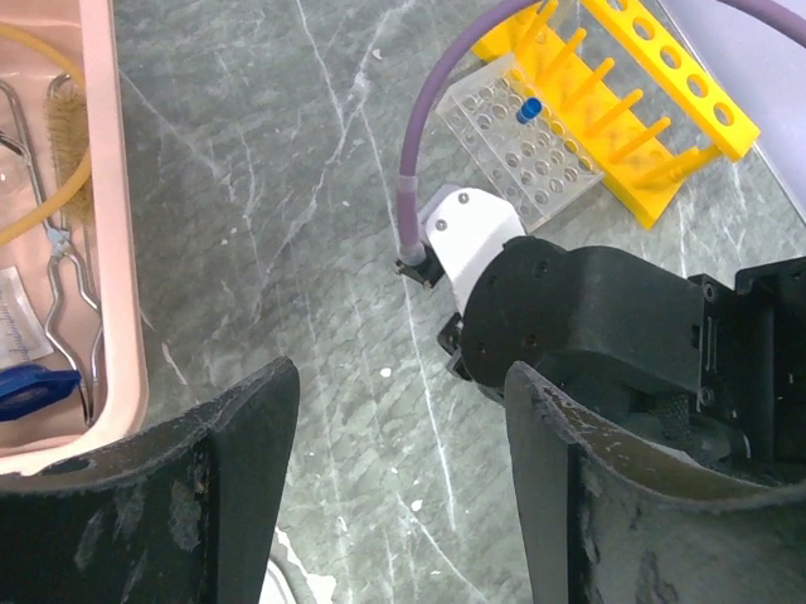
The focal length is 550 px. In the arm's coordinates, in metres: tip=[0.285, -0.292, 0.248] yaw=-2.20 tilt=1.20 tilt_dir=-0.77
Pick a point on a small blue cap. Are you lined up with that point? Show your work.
Small blue cap: at (25, 389)
Going straight down, the gripper lands at: (294, 426)
Error right in the image ≈ -0.152 m
Error up in the image ≈ 0.013 m
Image right, in the arm's axes = (cos(yaw), sin(yaw)) = (cos(-2.20), sin(-2.20)) = (-0.589, -0.808)
Image up, in the arm's axes = (-sin(yaw), cos(yaw)) = (0.808, -0.589)
Move = error right × image right + error up × image up = -0.152 × (-0.589, -0.808) + 0.013 × (0.808, -0.589) = (0.100, 0.115) m
Goal = tip + move = (0.285, -0.292) + (0.100, 0.115) = (0.385, -0.177) m
Length of the move = √(0.100² + 0.115²) = 0.152 m
Lined up (within 0.02 m)? 0.152 ≥ 0.02, so no
